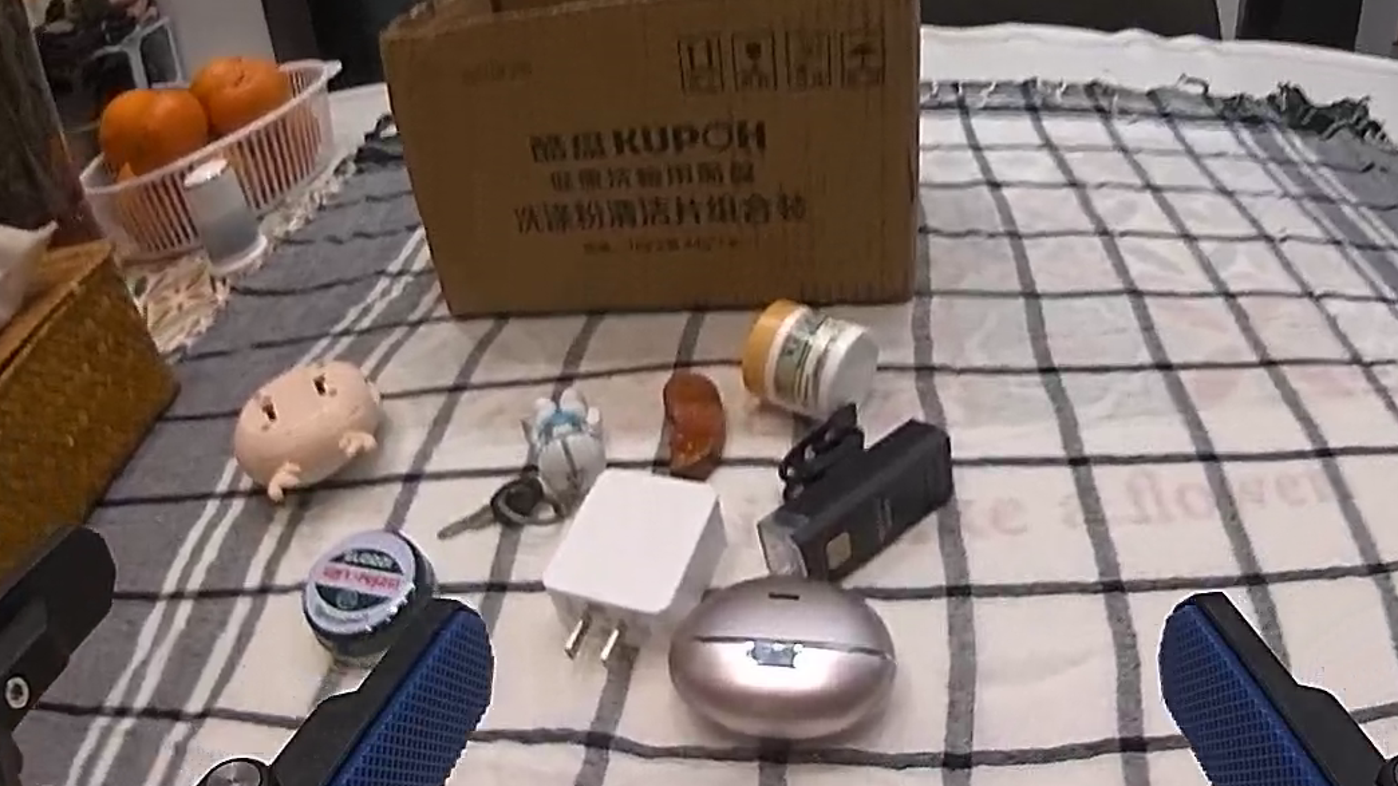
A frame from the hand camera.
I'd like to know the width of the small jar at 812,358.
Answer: 5.2 cm
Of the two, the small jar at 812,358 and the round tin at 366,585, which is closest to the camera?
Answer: the round tin
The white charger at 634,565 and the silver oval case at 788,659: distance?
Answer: 6.2 cm
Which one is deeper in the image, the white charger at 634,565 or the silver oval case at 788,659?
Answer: the white charger
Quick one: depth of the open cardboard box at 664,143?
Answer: 32.9 cm
